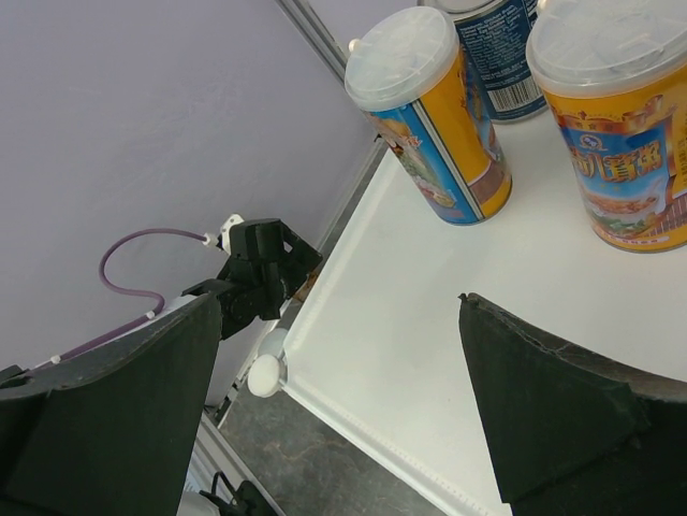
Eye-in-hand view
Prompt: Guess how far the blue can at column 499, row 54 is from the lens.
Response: 27.7 centimetres.

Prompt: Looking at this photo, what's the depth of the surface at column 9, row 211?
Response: 56.0 centimetres.

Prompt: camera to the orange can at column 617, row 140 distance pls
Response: 17.2 centimetres.

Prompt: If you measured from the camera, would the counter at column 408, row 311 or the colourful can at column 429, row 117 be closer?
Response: The colourful can.

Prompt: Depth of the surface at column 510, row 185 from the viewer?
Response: 31.0 centimetres.

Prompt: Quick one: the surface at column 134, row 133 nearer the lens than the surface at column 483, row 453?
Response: No.

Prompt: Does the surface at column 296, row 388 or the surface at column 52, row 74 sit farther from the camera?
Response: The surface at column 52, row 74.

